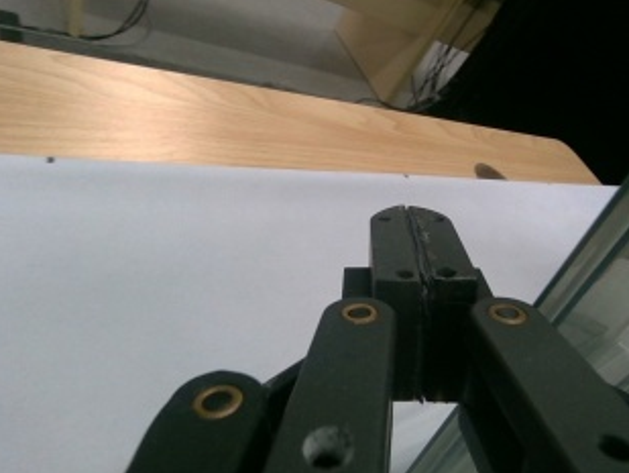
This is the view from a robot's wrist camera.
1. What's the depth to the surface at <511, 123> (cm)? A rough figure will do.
126 cm
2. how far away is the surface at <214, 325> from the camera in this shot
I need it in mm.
173 mm
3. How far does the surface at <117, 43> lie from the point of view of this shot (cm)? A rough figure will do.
139 cm
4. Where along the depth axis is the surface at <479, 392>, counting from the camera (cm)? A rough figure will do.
7 cm
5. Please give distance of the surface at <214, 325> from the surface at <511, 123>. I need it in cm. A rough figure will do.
131 cm
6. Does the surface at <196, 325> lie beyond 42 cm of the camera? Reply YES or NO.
NO
